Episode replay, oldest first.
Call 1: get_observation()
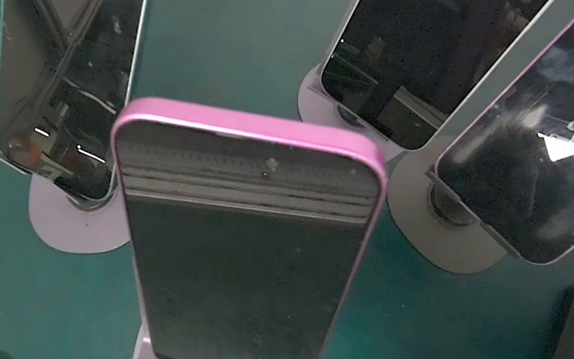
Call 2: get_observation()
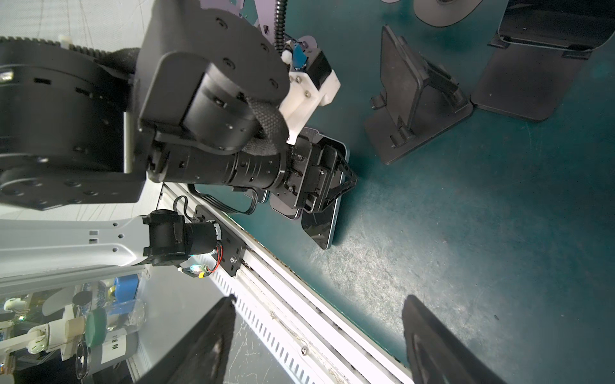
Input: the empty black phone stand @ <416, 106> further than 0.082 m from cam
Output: Yep.
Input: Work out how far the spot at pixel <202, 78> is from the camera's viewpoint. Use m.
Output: 0.107 m.
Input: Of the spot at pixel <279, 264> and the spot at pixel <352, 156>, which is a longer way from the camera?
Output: The spot at pixel <279, 264>.
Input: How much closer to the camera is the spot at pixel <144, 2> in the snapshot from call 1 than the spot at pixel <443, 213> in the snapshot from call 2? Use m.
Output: 0.071 m.
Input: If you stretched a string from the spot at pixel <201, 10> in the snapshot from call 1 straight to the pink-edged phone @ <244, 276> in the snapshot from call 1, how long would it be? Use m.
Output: 0.257 m.
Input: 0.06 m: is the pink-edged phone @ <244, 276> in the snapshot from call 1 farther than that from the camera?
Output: Yep.
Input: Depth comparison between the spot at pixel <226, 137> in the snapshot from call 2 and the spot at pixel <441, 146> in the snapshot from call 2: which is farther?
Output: The spot at pixel <441, 146> in the snapshot from call 2.
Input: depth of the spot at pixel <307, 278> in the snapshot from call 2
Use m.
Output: 0.344 m.
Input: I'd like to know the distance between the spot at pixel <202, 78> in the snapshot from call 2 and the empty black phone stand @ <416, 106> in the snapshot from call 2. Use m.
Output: 0.164 m.
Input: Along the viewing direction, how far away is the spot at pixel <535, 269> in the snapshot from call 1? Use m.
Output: 0.311 m.
